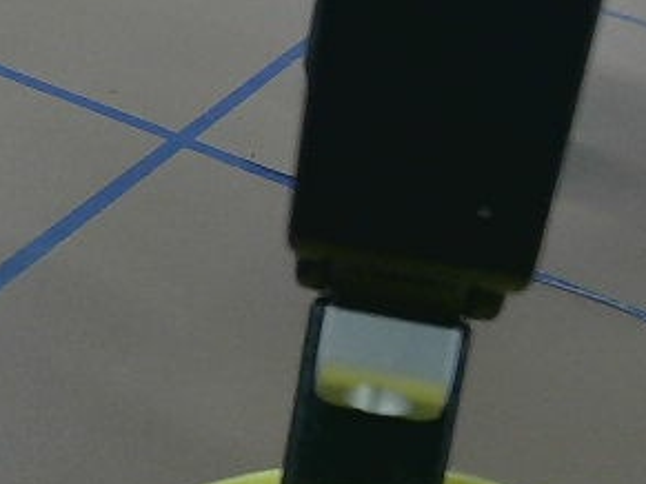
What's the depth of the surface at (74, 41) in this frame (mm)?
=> About 620 mm.
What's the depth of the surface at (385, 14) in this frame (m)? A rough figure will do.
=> It's 0.13 m away.
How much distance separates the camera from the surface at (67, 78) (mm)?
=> Maybe 579 mm.
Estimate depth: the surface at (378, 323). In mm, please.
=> Approximately 152 mm.
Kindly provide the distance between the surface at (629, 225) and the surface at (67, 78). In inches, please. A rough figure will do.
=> About 13 in, straight-line.
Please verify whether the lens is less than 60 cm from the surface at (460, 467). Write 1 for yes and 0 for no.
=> 1
